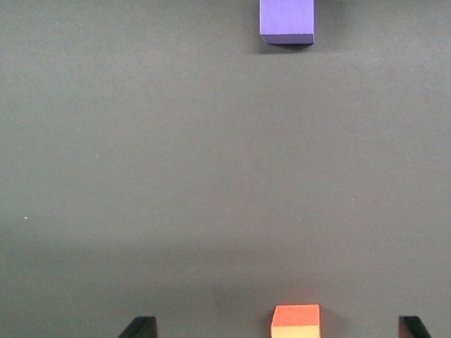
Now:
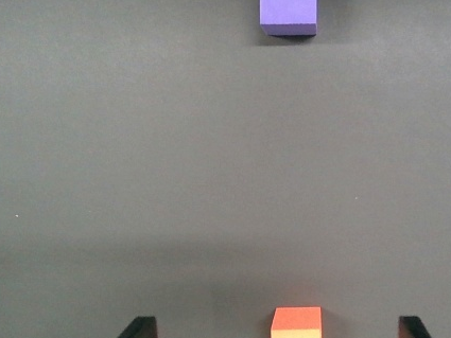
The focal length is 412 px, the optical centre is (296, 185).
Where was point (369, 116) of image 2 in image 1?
[365, 120]
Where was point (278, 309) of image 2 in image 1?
[278, 307]
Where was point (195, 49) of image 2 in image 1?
[197, 57]
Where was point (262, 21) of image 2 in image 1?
[262, 31]
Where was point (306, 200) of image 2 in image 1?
[304, 202]
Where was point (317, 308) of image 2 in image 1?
[316, 306]
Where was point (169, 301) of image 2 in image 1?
[172, 300]
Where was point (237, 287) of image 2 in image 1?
[238, 286]
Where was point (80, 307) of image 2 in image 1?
[86, 306]
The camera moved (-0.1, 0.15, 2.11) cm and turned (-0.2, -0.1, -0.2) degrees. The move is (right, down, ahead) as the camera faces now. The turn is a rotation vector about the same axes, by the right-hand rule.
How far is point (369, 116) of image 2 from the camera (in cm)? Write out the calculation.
Same point in image 1: (365, 120)
Lens distortion: small
Corrected for the turn = (365, 120) rotated by (0.2, 0.1, 0.2) degrees = (366, 119)
Parallax in x = 366 - 369 = -3 px, too small to triangulate
Depth by eye ≈ 51.4 cm
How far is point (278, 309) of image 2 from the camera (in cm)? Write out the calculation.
Same point in image 1: (278, 307)
Lens distortion: small
Corrected for the turn = (278, 307) rotated by (0.2, 0.1, 0.2) degrees = (278, 305)
Parallax in y = 305 - 309 = -4 px, too small to triangulate
Depth by eye ≈ 55.6 cm
